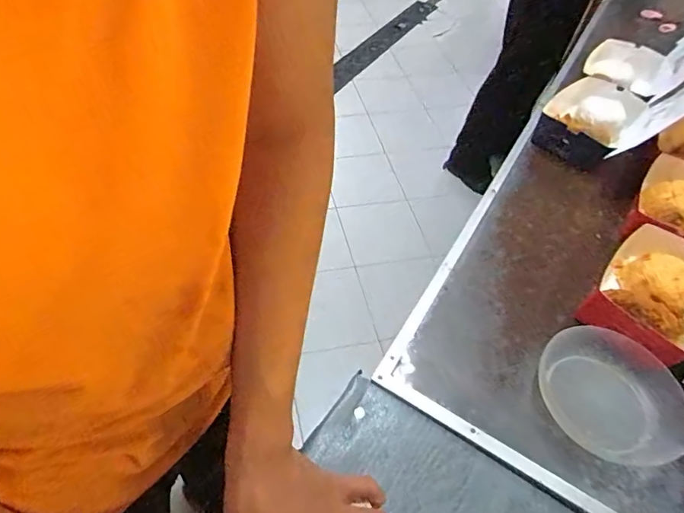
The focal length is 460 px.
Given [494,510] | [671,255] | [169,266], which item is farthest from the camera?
[671,255]

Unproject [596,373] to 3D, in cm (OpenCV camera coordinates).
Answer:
(30.3, 14.0, 57.4)

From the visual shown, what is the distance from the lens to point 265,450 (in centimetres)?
36.1

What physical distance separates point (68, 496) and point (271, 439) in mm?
156

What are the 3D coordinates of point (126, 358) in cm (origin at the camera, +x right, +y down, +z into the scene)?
(-13.8, 6.5, 28.6)

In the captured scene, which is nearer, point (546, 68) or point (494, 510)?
point (494, 510)

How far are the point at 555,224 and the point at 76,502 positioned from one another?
733 mm

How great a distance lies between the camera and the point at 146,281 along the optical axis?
27.1 centimetres

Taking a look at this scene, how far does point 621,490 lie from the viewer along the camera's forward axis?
1.651ft

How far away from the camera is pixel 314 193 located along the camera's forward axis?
350 millimetres

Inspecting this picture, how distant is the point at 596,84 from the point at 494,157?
0.921 m

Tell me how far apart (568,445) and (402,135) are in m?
1.995

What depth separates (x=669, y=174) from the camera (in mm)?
772

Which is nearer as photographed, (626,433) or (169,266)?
(169,266)

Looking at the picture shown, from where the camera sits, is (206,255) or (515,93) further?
(515,93)

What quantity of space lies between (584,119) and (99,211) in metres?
0.897

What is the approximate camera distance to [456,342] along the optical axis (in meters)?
0.599

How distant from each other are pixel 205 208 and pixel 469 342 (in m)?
0.438

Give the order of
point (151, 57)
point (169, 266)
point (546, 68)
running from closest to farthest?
point (151, 57) < point (169, 266) < point (546, 68)

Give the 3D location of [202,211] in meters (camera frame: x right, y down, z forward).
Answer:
(-0.082, -0.026, 0.265)

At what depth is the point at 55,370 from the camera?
257 mm

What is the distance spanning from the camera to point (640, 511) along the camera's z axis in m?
0.491

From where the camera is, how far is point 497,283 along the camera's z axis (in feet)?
2.177
